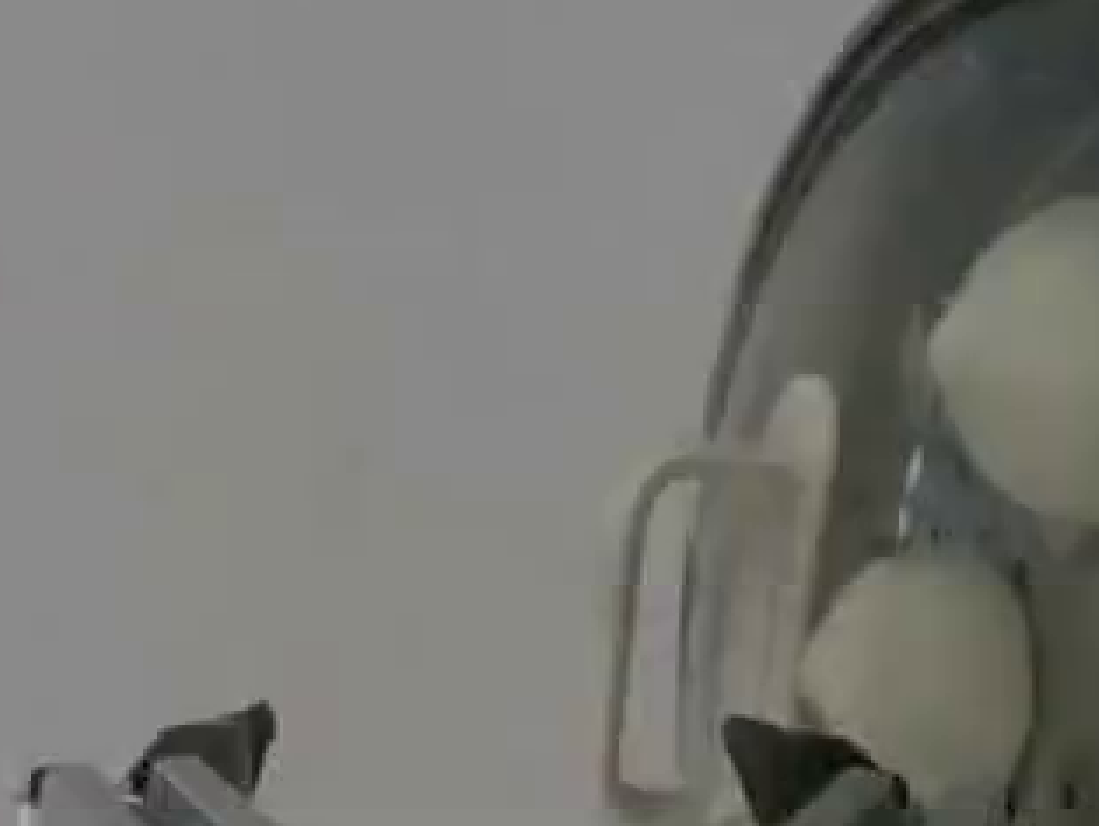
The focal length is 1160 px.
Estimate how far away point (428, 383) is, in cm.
54.2
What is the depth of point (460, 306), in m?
0.543
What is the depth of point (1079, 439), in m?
0.282
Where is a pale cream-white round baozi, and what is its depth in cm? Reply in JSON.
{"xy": [1086, 348], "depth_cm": 27.6}
